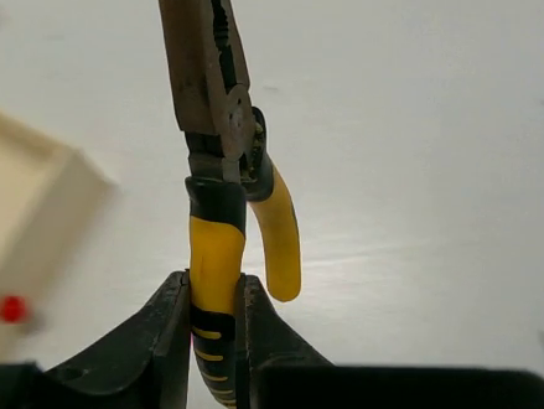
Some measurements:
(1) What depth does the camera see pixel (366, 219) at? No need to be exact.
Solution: 0.35m
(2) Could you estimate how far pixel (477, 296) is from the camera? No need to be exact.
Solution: 0.33m
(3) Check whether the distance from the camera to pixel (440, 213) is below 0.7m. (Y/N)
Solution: Y
